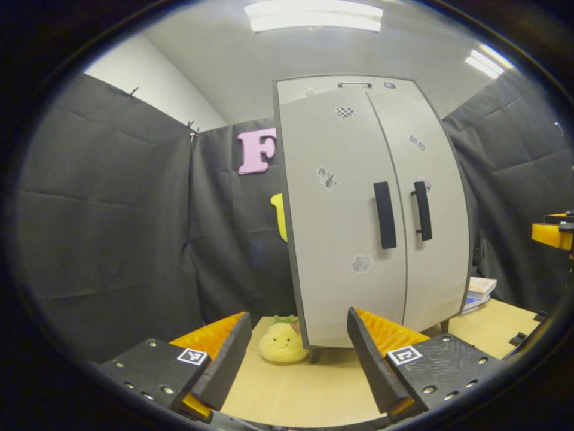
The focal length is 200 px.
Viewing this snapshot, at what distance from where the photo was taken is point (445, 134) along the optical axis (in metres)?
0.40

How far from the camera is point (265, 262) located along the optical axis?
112.0 centimetres

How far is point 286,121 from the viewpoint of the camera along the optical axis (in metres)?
0.55

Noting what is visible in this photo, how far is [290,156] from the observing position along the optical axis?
0.52m

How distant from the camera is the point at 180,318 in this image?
0.78 m

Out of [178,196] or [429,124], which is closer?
[429,124]

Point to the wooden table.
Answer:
[299, 389]

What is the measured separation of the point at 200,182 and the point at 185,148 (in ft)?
1.10

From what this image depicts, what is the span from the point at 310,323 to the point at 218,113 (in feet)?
11.24

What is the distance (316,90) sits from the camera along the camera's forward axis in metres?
0.55

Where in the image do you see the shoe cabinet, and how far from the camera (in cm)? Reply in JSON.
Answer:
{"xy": [371, 209], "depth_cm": 42.7}

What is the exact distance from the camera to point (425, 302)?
37.3 centimetres

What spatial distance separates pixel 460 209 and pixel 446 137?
26.3cm

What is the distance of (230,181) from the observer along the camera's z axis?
118.9 centimetres

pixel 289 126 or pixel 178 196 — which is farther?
pixel 178 196

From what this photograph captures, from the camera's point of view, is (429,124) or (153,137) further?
(153,137)

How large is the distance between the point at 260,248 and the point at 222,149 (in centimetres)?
80.3

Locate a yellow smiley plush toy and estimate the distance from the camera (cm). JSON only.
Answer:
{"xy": [283, 342], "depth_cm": 57.2}

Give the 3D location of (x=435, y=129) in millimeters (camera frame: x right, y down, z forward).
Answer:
(458, -312, 405)

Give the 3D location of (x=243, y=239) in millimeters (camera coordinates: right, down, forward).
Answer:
(-265, 166, 1135)
